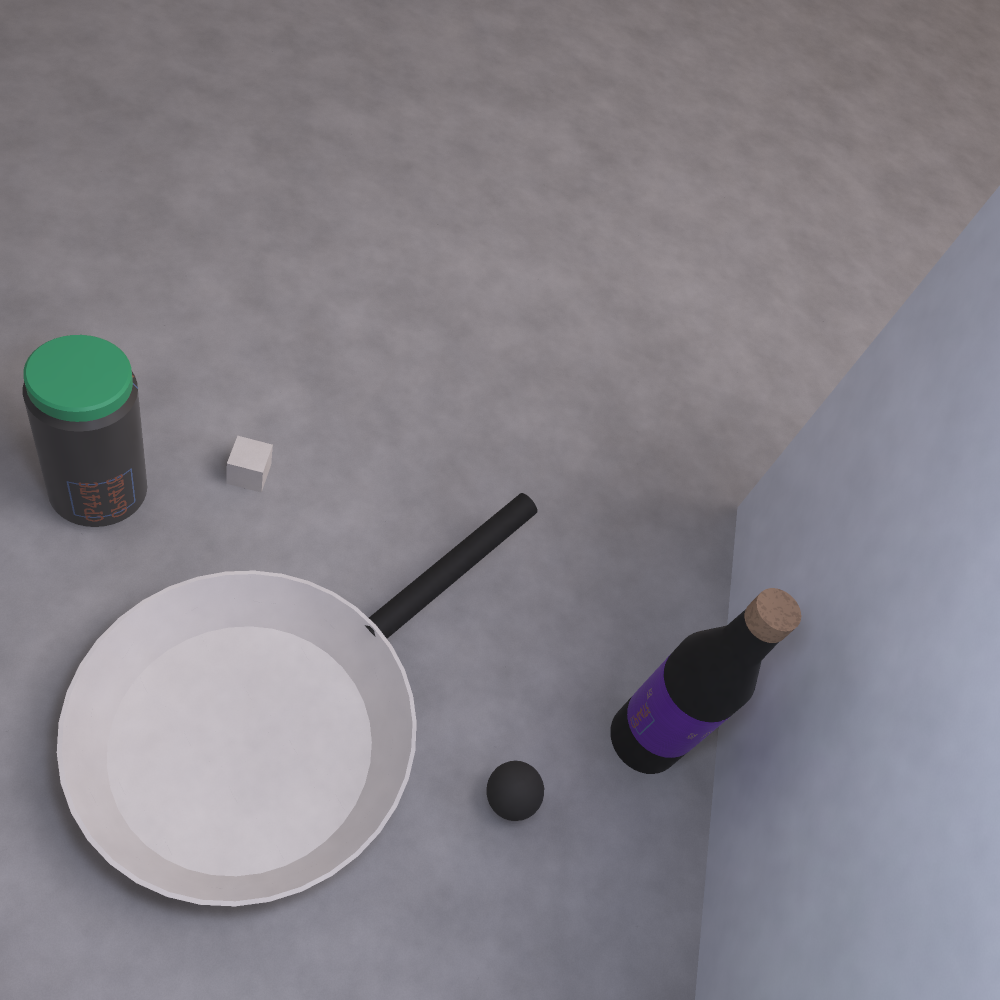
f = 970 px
(1) Work out how far the bottle at pixel (700, 684) is from the camera's viewpoint.
a. 118.2 centimeters
b. 65.4 centimeters
c. 386.3 centimeters
d. 213.7 centimeters
Solution: b. 65.4 centimeters
(2) Give me the range from the camera to the ball at pixel (515, 790).
a. 69.4 centimeters
b. 36.3 centimeters
Solution: a. 69.4 centimeters
(3) How far away does the pan at pixel (248, 729) sit from the point where this was shot?
a. 33.8 centimeters
b. 16.1 centimeters
c. 70.9 centimeters
Solution: c. 70.9 centimeters
(4) What's the spatial distance between the bottle at pixel (700, 684) and the pan at pixel (248, 729)?
a. 20.3 centimeters
b. 32.8 centimeters
c. 53.0 centimeters
Solution: b. 32.8 centimeters
(5) Is it pixel (893, 970) or the block at pixel (249, 464) that's farther from the camera?
a. pixel (893, 970)
b. the block at pixel (249, 464)
Solution: b. the block at pixel (249, 464)
(6) Q: distance between pixel (830, 11) and the ball at pixel (515, 790)?
a. 144.9 centimeters
b. 81.5 centimeters
Solution: a. 144.9 centimeters
(7) How long would a straight line from the block at pixel (249, 464) to pixel (822, 671) be?
a. 47.5 centimeters
b. 71.7 centimeters
Solution: a. 47.5 centimeters
